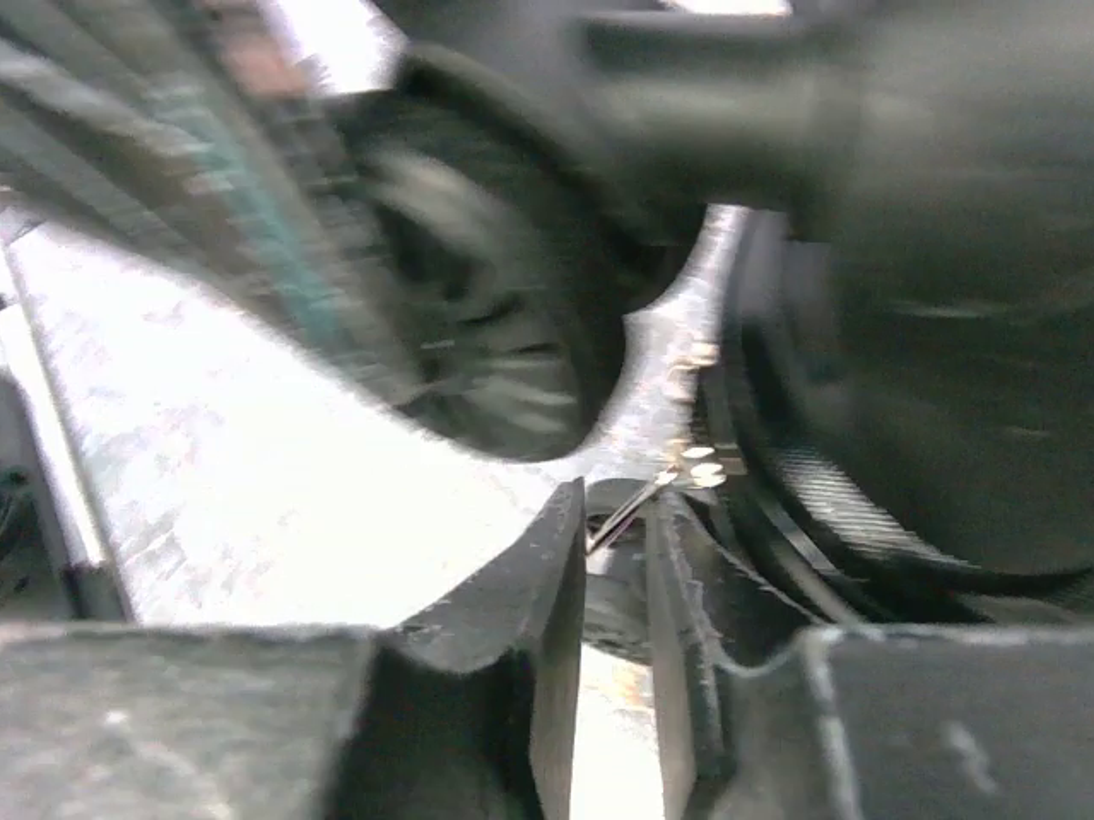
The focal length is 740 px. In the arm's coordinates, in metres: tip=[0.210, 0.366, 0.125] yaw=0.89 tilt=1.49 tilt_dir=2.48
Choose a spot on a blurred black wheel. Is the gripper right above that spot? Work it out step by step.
Blurred black wheel: at (484, 327)
Spot straight below the gripper: (614, 495)
Error right in the picture ≈ 0.002 m
Error up in the picture ≈ -0.017 m, after correcting for the viewing angle (in raw pixels, the point is above the landing spot)
Picture right, in the arm's axes = (cos(yaw), sin(yaw)) = (cos(0.89), sin(0.89)) = (0.629, 0.777)
Picture up, in the arm's axes = (-sin(yaw), cos(yaw)) = (-0.777, 0.629)
Move = error right · picture right + error up · picture up = 0.002 · (0.629, 0.777) + (-0.017) · (-0.777, 0.629) = (0.014, -0.009) m
Goal = tip + move = (0.210, 0.366) + (0.014, -0.009) = (0.224, 0.357) m
Length of the move = √(0.014² + (-0.009)²) = 0.017 m
Lined up (within 0.02 m)? 0.017 < 0.02, so yes
